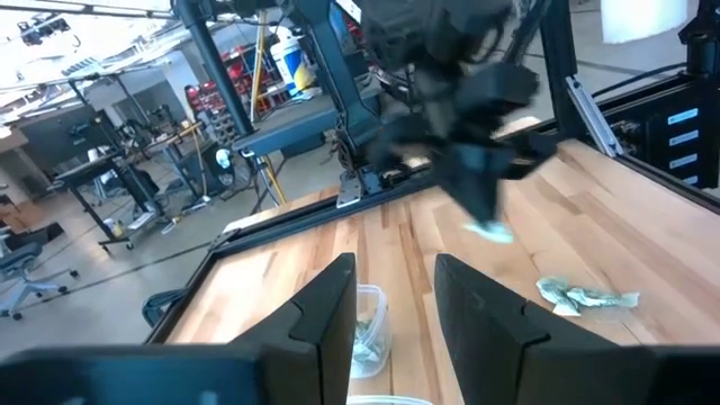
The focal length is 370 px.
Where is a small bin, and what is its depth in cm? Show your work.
Pixel: (374, 333)
Endpoints: (369, 377), (377, 286)
Size in pixels = √((377 - 369)² + (377 - 286)²) = 91 px
Real size ≈ 8.9 cm
Depth = focal length · real size / size in pixels = 370 · 8.9 / 91 = 36.2 cm
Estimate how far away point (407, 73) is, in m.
0.397
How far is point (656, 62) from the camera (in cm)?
256.8
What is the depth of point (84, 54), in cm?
389.3
